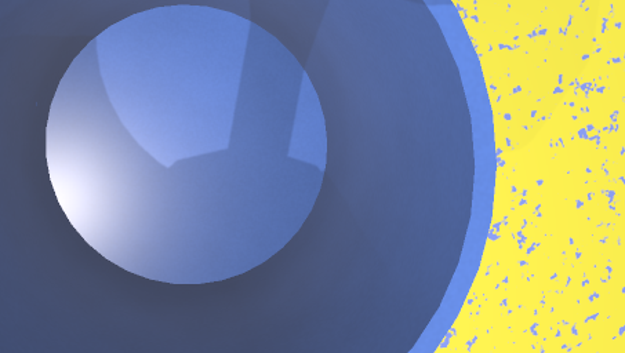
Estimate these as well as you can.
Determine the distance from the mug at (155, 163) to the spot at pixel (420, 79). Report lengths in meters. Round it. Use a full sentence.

The Euclidean distance from the mug at (155, 163) to the spot at pixel (420, 79) measures 0.09 m.

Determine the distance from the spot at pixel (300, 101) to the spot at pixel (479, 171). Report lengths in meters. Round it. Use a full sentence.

The Euclidean distance from the spot at pixel (300, 101) to the spot at pixel (479, 171) measures 0.09 m.

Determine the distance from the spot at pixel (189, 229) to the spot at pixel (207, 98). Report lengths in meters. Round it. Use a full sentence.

The Euclidean distance from the spot at pixel (189, 229) to the spot at pixel (207, 98) measures 0.04 m.

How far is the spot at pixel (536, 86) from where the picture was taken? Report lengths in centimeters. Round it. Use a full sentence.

From the viewpoint of this photo, the spot at pixel (536, 86) is 19 cm away.

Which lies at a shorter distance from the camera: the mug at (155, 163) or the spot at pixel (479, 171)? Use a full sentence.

Weighing the mug at (155, 163) against the spot at pixel (479, 171) for camera distance, the nearer is the spot at pixel (479, 171).

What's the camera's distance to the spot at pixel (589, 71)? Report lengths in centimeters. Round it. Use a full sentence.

From the viewpoint of this photo, the spot at pixel (589, 71) is 19 cm away.

